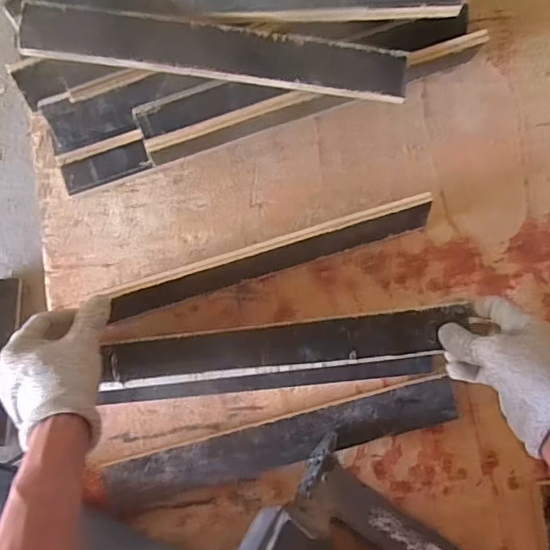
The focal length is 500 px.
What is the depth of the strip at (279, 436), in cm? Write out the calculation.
Endpoints: (104, 492), (454, 396)
Real span ~ 38.0 cm
Span in the image = sqrt((454 - 104)**2 + (492 - 396)**2) = 363 px
Distance = focal length * real span / span in the image = 500 * 38.0 / 363 = 52.3 cm
